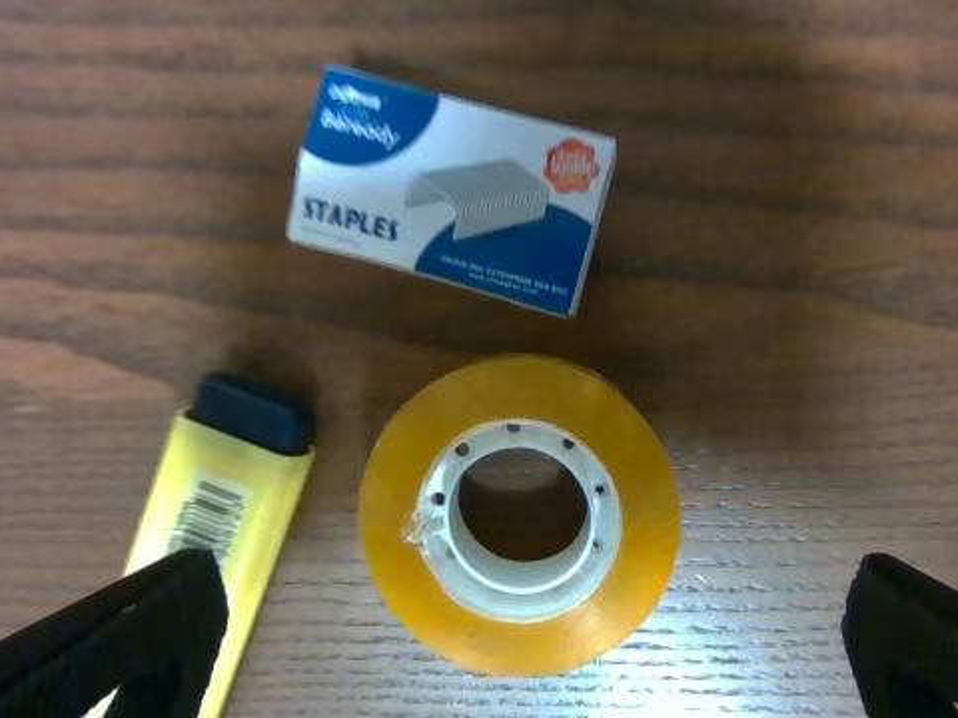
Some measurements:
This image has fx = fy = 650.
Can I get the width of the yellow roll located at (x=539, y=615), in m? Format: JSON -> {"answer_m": 0.055}
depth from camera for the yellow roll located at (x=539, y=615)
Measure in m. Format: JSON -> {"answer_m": 0.111}
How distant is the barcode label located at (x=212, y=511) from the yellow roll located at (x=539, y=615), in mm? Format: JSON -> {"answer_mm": 61}
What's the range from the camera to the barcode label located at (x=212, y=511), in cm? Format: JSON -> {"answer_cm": 11.6}
